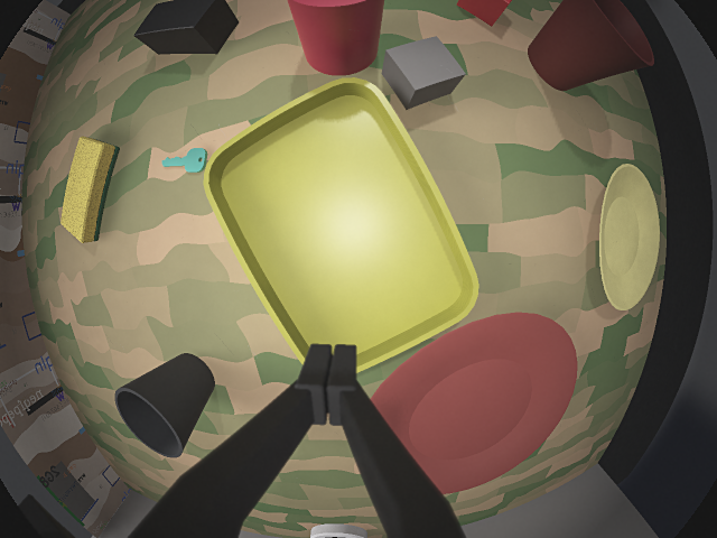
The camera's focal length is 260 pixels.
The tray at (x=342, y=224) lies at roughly 17.4 centimeters from the camera.
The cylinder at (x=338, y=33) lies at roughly 10.5 centimeters from the camera.
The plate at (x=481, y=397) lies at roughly 20.1 centimeters from the camera.
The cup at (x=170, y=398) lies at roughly 13.3 centimeters from the camera.
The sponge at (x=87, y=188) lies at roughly 14.2 centimeters from the camera.
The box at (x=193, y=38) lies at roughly 12.0 centimeters from the camera.
